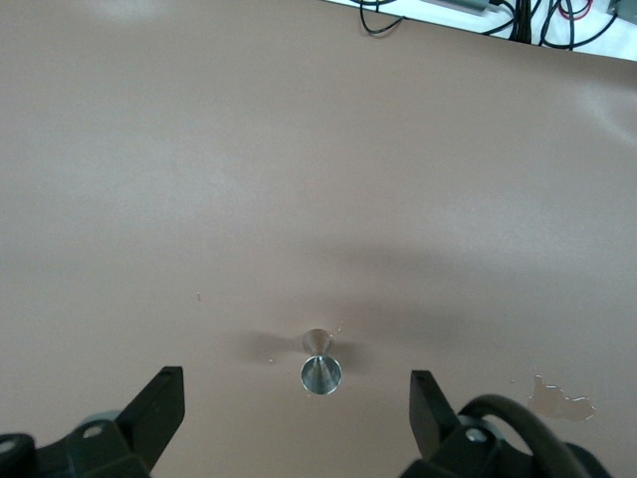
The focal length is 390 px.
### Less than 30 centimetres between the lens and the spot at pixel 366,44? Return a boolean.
false

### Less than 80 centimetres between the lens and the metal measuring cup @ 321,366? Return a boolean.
true

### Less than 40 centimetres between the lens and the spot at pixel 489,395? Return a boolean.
false

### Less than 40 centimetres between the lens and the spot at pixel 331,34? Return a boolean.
false

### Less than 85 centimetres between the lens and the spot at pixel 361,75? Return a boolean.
true

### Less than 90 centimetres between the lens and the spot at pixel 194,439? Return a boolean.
true

